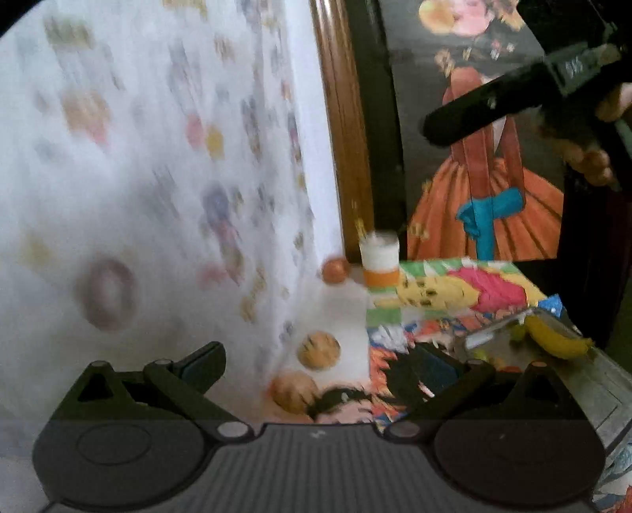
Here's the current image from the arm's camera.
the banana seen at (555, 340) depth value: 31 cm.
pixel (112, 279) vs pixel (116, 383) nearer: Pixel (116, 383).
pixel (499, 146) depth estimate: 71 cm.
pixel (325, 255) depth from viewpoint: 72 cm.
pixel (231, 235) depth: 24 cm.
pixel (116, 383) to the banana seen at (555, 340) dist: 47 cm.
